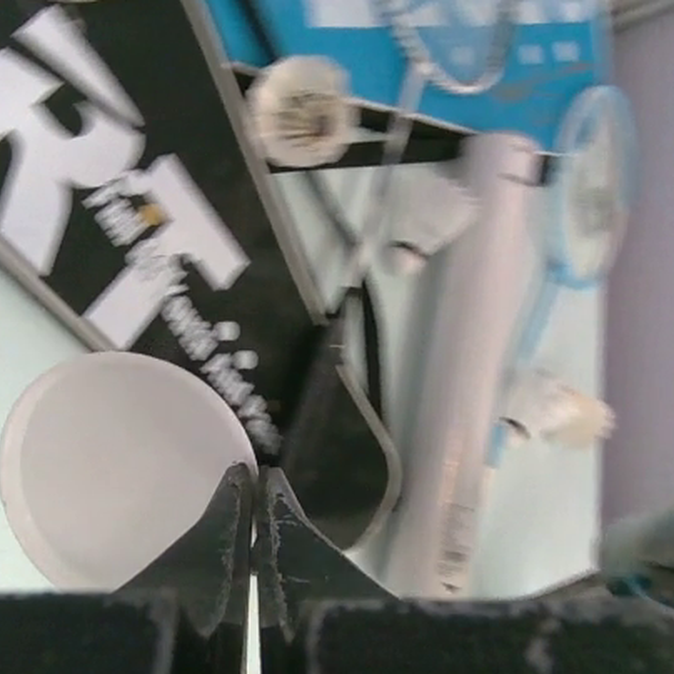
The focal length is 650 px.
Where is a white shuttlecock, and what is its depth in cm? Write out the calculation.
Position in the image: (304, 117)
Endpoints: (255, 123), (349, 100)
Span in the image = √((349 − 255)² + (123 − 100)²) = 97 px
Real span ≈ 6.0 cm
Distance = focal length × real span / span in the image = 650 × 6.0 / 97 = 40.2 cm
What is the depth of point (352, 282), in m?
0.466
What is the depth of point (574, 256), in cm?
72.9
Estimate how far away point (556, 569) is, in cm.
73.5
